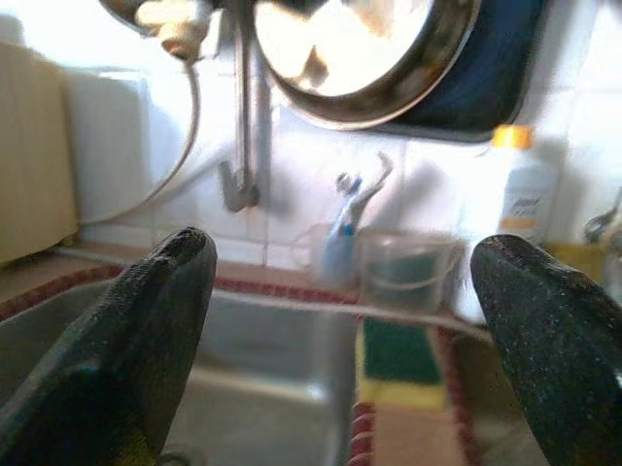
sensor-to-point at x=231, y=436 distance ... 484 millimetres
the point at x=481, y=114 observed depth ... 448 millimetres
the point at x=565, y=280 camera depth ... 72 millimetres
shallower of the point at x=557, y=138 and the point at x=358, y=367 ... the point at x=358, y=367
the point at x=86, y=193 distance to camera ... 627 millimetres
